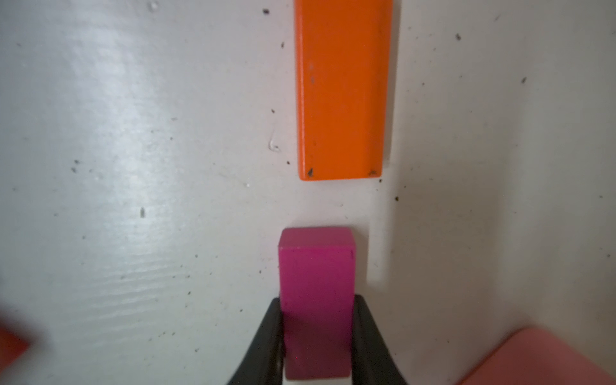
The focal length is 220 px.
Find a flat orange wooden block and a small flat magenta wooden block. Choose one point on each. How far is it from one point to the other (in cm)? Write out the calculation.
Flat orange wooden block: at (343, 90), depth ≈ 7.0 cm
Small flat magenta wooden block: at (317, 263), depth ≈ 8.0 cm
Offset across the image ≈ 5.6 cm
Depth offset = 8.0 - 7.0 = 1.0 cm
Distance = sqrt(offset across the image^2 + depth offset^2) = sqrt(5.6^2 + 1.0^2) = 5.7 cm
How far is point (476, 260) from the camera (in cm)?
11.7
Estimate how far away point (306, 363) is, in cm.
8.8
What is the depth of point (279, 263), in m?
0.080
